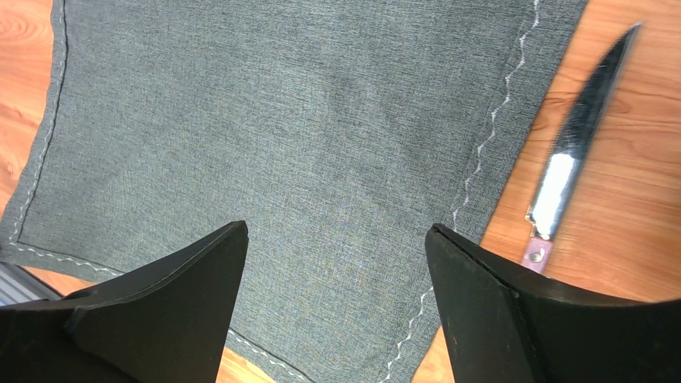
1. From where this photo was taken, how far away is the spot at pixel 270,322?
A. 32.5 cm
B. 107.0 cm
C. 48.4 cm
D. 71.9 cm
A
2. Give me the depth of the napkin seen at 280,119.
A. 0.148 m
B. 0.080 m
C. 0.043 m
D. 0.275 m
D
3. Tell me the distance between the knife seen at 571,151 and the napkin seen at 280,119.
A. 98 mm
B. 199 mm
B
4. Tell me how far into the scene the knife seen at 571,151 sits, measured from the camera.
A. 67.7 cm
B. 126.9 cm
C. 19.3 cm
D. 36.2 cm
C
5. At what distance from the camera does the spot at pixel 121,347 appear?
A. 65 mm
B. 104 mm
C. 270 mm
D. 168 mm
A
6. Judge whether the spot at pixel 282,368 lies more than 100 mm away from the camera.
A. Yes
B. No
A
